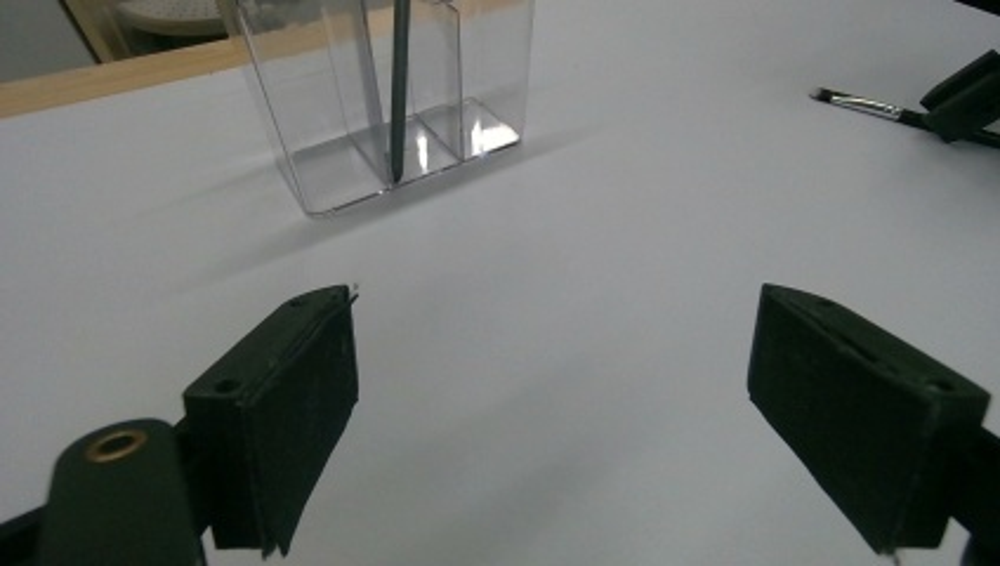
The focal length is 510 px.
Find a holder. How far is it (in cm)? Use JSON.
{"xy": [317, 41], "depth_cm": 19.3}
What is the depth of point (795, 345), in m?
0.083
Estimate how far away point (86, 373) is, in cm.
19.0
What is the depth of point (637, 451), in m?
0.177
